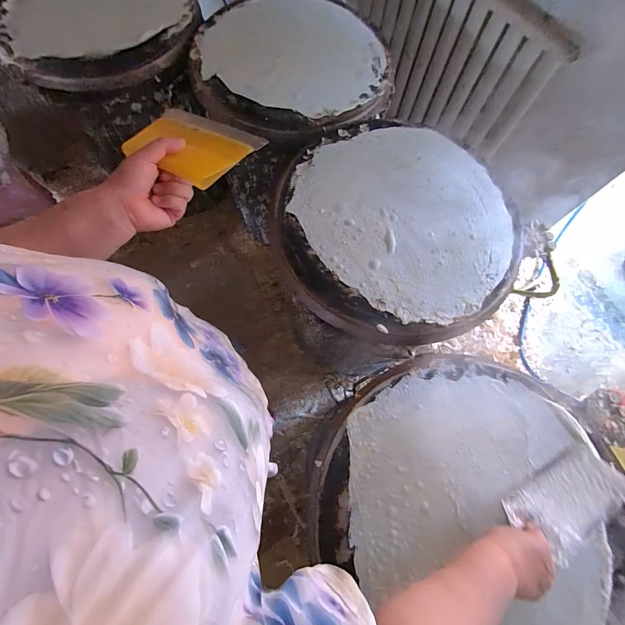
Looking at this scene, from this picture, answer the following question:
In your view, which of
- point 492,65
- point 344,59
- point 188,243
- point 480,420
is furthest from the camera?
point 188,243

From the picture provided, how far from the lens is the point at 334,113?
32.67 inches

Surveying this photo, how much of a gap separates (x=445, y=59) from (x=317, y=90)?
63.7cm

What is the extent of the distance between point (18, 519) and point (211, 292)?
1.41 m

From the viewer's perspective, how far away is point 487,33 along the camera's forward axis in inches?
38.19

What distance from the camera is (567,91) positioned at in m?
0.92

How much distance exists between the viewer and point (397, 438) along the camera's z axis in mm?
590

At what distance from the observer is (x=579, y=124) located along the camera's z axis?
0.95 meters

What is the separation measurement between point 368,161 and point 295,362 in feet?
2.78

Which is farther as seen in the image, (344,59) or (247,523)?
(344,59)

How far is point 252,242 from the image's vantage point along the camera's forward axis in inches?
56.71

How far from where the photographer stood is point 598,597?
52.5 cm

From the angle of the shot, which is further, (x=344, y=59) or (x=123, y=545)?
(x=344, y=59)

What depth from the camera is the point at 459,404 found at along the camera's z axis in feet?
2.00

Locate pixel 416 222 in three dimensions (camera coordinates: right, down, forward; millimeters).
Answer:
(232, -200, 709)

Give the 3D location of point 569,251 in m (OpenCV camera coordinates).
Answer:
(1.158, -0.277, 1.431)

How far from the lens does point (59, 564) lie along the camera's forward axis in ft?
0.43

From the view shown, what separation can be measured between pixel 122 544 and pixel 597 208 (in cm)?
202.9

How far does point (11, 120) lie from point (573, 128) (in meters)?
1.66

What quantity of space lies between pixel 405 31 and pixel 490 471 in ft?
4.79

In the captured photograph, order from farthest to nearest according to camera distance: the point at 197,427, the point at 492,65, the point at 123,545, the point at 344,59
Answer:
the point at 492,65 > the point at 344,59 > the point at 197,427 > the point at 123,545

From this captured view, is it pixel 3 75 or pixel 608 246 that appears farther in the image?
pixel 608 246

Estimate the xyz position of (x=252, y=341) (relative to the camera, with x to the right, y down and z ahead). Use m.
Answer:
(-0.263, 0.129, 1.390)
